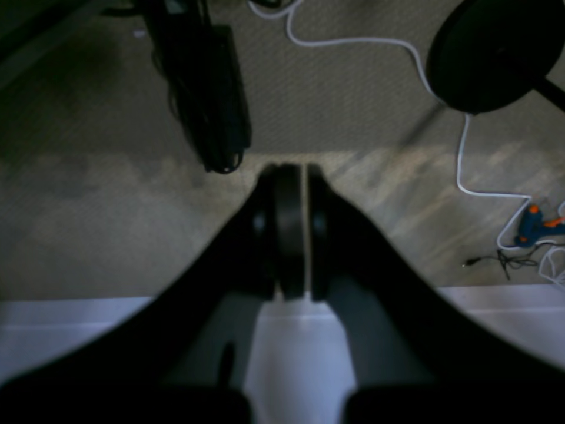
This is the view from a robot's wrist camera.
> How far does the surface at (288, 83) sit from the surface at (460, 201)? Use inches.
20.8 in
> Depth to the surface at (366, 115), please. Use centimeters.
60.7 cm
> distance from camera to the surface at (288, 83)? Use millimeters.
557 mm
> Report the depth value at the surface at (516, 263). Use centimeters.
101.1 cm
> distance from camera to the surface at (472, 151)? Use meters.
0.681 m
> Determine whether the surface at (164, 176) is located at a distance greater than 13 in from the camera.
yes
